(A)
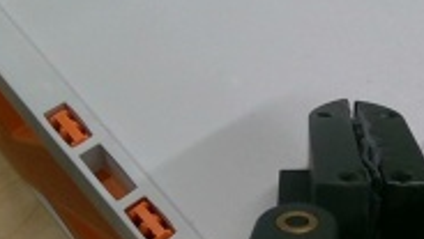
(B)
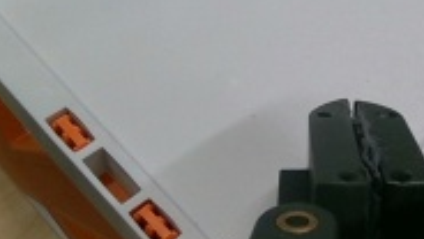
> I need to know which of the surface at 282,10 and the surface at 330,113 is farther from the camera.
It's the surface at 282,10.
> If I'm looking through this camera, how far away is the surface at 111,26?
It's roughly 11.1 cm from the lens.
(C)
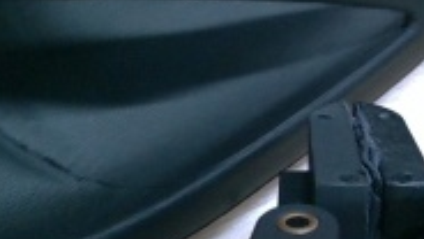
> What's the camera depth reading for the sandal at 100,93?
13.3 cm.
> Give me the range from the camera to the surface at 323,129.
Somewhere near 9.6 cm.
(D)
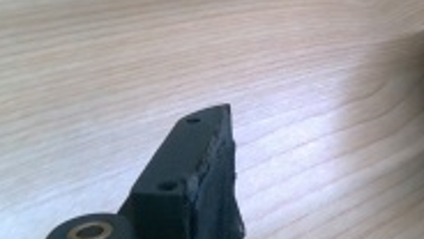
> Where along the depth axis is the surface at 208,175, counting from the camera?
Roughly 8.5 cm from the viewpoint.
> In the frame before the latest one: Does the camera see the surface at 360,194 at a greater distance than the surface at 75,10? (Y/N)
N.
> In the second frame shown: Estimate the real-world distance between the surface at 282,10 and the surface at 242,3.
They're about 1.0 cm apart.
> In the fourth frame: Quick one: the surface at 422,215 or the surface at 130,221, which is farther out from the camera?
The surface at 422,215 is further.
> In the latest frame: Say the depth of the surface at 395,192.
Its depth is about 18.3 cm.
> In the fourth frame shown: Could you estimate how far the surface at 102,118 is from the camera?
Somewhere near 16.9 cm.
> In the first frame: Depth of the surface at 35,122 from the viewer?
Maybe 11.1 cm.
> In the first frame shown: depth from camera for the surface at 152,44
10.9 cm.
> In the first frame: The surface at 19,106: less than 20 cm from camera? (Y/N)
Y.
